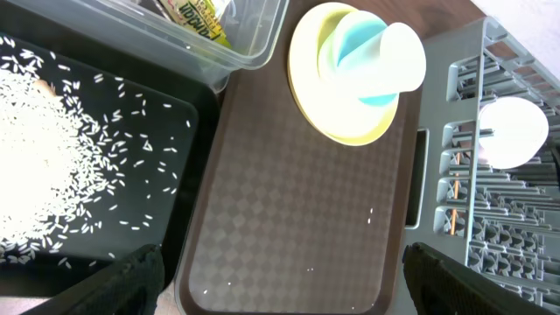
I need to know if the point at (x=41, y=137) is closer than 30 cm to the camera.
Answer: Yes.
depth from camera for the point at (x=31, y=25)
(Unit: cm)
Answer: 22 cm.
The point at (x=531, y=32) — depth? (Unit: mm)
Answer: 633 mm.
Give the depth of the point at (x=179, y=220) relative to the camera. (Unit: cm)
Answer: 27 cm.
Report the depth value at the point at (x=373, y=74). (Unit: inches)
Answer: 12 in.
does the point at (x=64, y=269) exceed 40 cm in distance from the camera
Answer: No.
